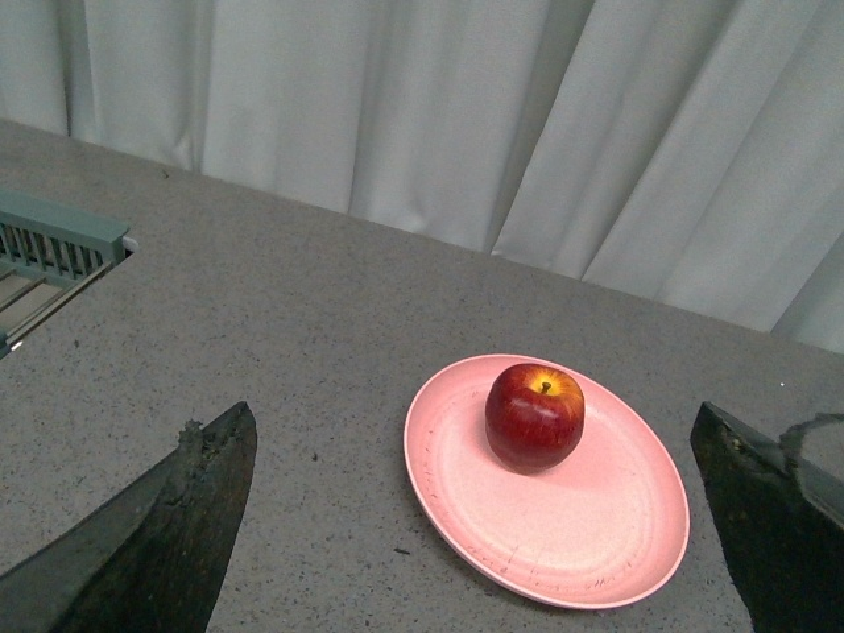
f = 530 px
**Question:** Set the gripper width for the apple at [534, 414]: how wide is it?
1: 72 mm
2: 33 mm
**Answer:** 1

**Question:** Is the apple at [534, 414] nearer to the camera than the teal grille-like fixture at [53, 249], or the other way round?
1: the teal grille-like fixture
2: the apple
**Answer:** 2

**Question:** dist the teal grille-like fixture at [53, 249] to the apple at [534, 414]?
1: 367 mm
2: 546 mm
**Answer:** 2

